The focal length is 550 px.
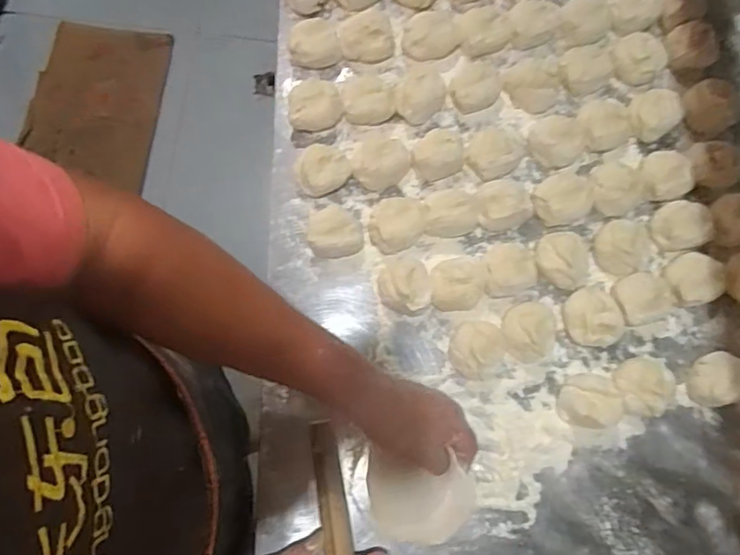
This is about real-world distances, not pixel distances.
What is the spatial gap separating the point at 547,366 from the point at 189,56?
1302 millimetres

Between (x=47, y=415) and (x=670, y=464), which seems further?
(x=670, y=464)

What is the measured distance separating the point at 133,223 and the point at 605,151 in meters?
0.47

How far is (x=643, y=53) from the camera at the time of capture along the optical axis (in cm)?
56.5

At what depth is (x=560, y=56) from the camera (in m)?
0.60

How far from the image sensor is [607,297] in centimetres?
51.7

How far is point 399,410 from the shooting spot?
1.347 feet

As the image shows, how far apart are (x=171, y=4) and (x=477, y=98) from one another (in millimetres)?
1147

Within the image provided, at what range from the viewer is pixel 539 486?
0.51 m

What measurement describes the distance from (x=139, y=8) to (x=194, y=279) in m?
1.33

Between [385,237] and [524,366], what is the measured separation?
7.15 inches

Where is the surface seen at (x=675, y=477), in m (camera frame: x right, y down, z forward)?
(0.282, 0.184, 0.511)

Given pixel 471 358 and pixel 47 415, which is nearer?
pixel 47 415

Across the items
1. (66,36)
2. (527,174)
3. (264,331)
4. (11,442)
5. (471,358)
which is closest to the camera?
(11,442)

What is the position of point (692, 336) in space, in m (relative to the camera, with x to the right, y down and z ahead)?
(0.312, 0.057, 0.536)

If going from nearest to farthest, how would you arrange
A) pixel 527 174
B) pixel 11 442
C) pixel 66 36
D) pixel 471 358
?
pixel 11 442
pixel 471 358
pixel 527 174
pixel 66 36

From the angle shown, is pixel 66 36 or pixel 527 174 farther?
pixel 66 36

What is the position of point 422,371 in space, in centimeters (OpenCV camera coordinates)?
(5.0, 8.9, 52.4)

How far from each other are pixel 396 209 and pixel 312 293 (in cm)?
11.5

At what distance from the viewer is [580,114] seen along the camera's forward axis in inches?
22.42

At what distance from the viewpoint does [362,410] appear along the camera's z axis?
1.355 feet

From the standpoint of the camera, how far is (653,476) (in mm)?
511

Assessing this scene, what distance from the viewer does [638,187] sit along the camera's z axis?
1.773ft
